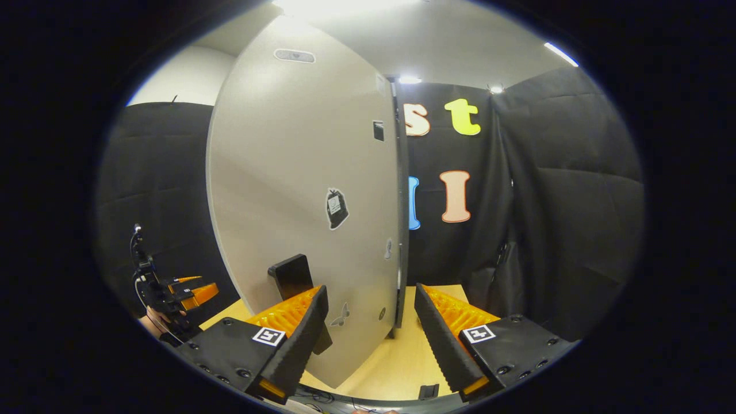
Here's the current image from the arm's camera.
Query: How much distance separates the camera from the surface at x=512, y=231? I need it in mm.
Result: Close to 756 mm.
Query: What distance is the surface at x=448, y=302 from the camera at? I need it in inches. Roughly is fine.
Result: 4 in.
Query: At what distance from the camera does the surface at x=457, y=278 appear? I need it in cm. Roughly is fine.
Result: Depth: 97 cm.
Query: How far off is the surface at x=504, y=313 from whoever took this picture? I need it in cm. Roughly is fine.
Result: It's about 65 cm away.
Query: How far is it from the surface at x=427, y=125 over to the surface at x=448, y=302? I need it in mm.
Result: Around 965 mm.
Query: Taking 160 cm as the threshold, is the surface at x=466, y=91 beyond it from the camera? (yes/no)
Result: No
